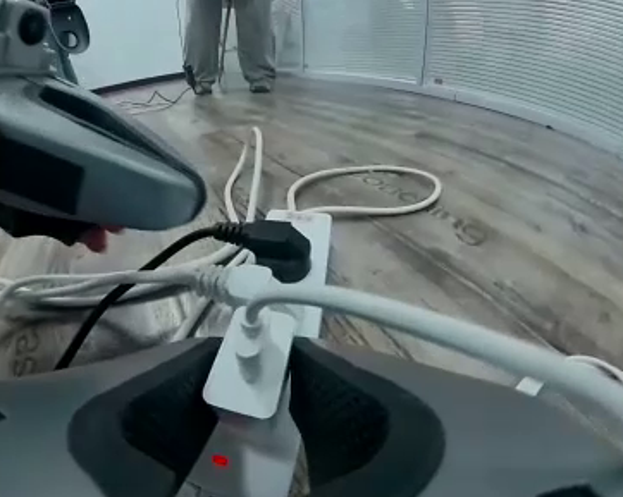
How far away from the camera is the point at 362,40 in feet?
4.553

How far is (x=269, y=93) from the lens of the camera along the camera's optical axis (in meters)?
1.119

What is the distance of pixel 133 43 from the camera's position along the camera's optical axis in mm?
2232

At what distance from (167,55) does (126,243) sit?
395.3 centimetres

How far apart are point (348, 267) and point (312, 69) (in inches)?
87.19

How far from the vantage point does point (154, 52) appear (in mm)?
2466

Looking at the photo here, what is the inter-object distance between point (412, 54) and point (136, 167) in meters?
1.671

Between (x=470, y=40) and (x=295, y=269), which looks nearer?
(x=295, y=269)

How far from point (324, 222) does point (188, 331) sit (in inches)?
5.22

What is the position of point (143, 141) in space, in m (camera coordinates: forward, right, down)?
(0.095, -0.076, -0.048)

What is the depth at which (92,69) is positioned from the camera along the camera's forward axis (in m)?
2.094

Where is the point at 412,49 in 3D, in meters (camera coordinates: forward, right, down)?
(1.186, 0.613, -1.080)

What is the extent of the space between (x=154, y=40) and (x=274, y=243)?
13.381 feet

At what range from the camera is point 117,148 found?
2.92 inches

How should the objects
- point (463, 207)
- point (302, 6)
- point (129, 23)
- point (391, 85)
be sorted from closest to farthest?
point (463, 207) < point (391, 85) < point (302, 6) < point (129, 23)

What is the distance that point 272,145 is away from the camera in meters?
0.468

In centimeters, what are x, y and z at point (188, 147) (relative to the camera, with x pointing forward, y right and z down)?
(46.4, -25.0, -20.7)

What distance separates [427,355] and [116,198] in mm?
189

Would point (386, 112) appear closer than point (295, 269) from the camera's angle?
No

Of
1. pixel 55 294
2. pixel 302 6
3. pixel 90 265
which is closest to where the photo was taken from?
pixel 55 294

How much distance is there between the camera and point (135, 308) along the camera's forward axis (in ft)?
0.566

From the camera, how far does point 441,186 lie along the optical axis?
0.347m

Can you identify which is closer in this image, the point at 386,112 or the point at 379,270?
the point at 379,270
